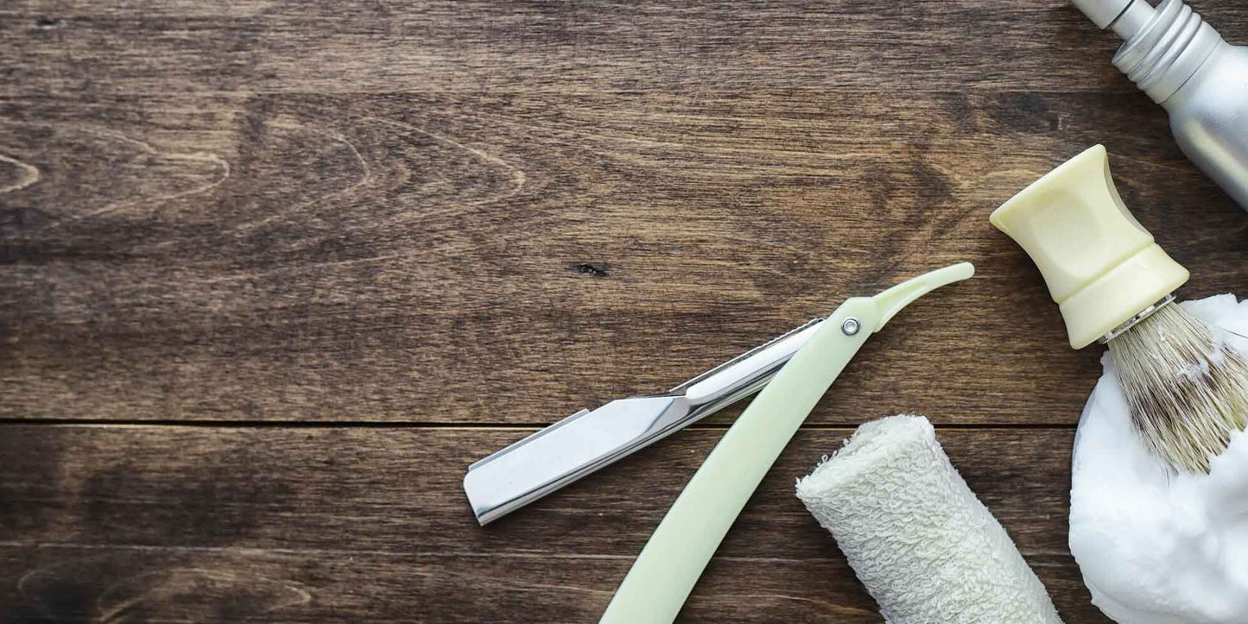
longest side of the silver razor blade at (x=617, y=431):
11.0 cm
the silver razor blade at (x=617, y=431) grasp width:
1.5 cm
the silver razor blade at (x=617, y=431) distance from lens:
26.8 cm
